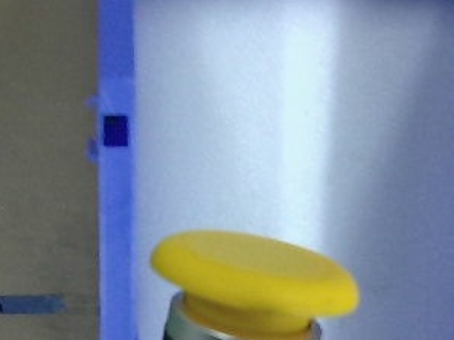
Query: Length of the yellow button at pixel column 252, row 287?
[A] 0.8 inches
[B] 1.7 inches
[C] 3.5 inches
[D] 7.6 inches
Result: [B]
Query: The yellow button at pixel column 252, row 287 is how far from the camera?
[A] 5.5 inches
[B] 10.6 inches
Result: [A]
